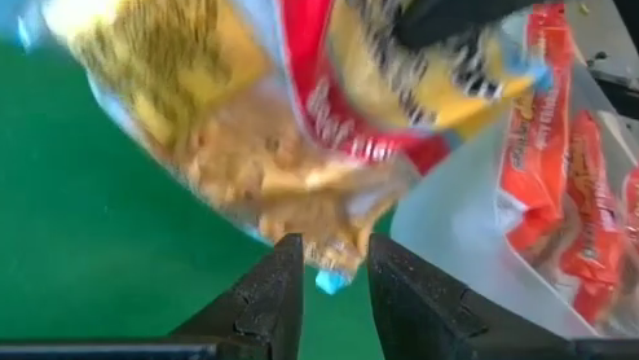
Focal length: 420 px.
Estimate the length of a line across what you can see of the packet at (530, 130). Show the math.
Physical size: about 2.9 cm
Opposite edges: (507, 128), (566, 134)
Apparent size = sqrt((566 - 507)^2 + (134 - 128)^2) = 59 px
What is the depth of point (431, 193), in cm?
22.3
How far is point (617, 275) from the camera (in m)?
0.21
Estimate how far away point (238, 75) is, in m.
0.12
